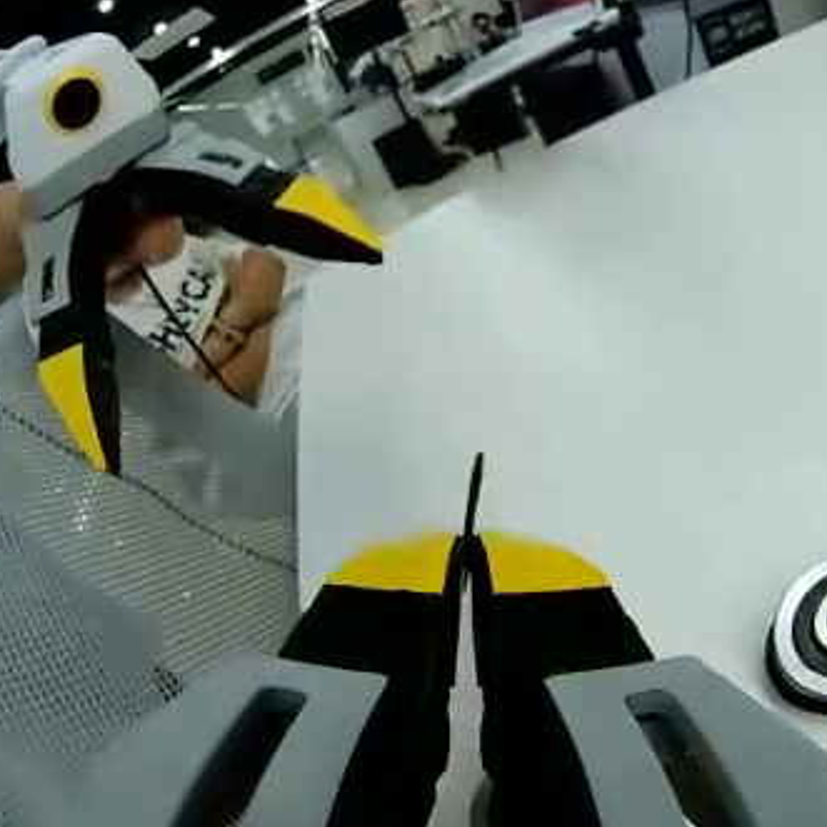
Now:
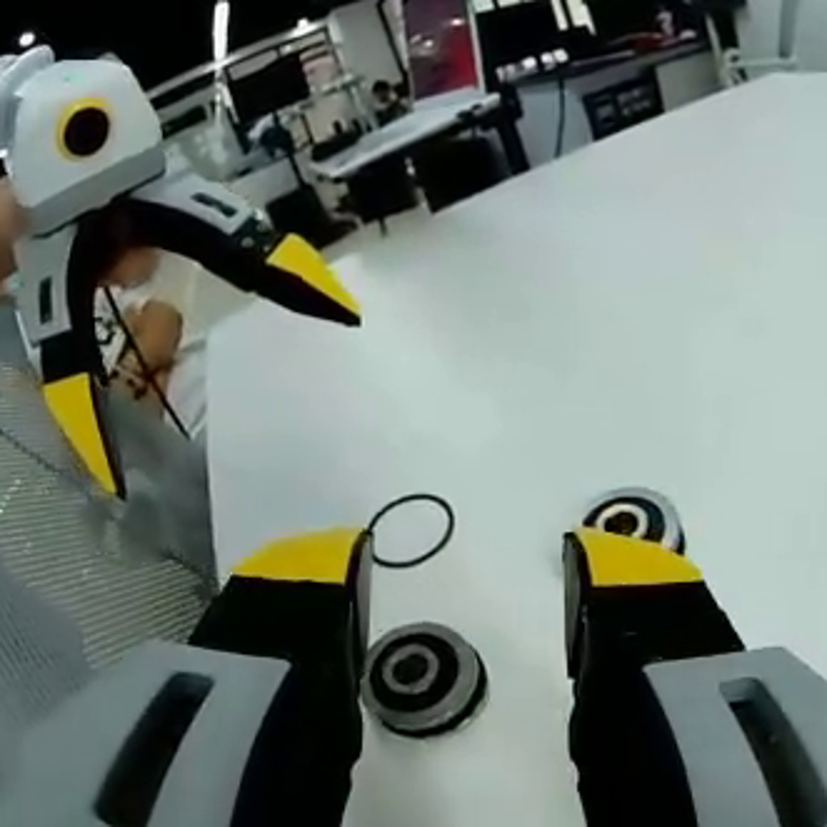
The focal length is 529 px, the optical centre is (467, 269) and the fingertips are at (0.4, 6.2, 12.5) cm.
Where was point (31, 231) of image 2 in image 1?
[35, 214]
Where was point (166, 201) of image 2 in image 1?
[172, 164]
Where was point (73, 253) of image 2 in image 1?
[78, 229]
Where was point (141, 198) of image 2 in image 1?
[147, 166]
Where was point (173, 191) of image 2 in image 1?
[179, 153]
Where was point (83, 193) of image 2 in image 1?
[83, 168]
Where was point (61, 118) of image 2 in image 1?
[47, 96]
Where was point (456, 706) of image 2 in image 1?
out of view
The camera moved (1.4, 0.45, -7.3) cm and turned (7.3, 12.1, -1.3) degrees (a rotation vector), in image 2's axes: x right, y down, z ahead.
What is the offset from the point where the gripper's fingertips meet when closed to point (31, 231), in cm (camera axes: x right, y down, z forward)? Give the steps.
Same point in image 1: (35, 214)
Lens distortion: noticeable, but triangulation still works here
Corrected for the turn = (35, 214) rotated by (-7.3, -12.1, 1.3) degrees = (-188, 263)
Parallax in x = -188 - 31 = -219 px
Pixels from centre = -188 - 467 = -655 px
Depth = (focal length · move right - pixels from centre · move ahead) / parallax = (529 · 1.4 - (-655) · (-7.3)) / (-219) = (740.6 - 4781.5) / (-219) = -4040.9 / (-219) = 18.5 cm
Right of the camera ≈ -20.5 cm
Down from the camera ≈ -1.8 cm
Offset = (right, down, depth) - fingertips = (-20.5, -1.8, 18.5) - (0.4, 6.2, 12.5) = (-20.9, -8.0, 6.0) cm
Between the fingers? no
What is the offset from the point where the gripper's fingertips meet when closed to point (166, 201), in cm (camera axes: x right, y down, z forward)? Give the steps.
Same point in image 1: (172, 164)
Lens distortion: too large to triangulate
Estimated depth ≈ 21.8 cm
Right of the camera ≈ -14.2 cm
Down from the camera ≈ -3.2 cm
Offset = (right, down, depth) - fingertips = (-14.2, -3.2, 21.8) - (0.4, 6.2, 12.5) = (-14.6, -9.4, 9.3) cm
Between the fingers? no
